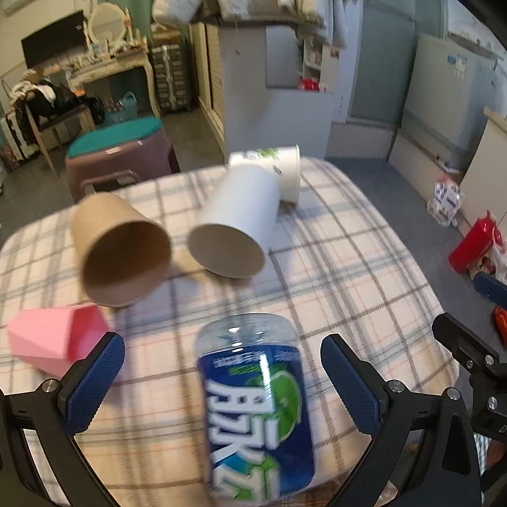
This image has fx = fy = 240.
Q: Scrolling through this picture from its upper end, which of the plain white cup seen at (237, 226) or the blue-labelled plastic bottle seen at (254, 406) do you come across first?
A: The plain white cup.
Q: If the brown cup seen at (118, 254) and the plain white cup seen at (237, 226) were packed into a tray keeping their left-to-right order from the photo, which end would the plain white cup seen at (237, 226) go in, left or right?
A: Right.
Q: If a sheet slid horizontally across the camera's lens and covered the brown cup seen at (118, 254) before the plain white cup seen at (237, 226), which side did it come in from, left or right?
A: Left.
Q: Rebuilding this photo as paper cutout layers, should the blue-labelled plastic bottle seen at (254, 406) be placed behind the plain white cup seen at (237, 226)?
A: No.
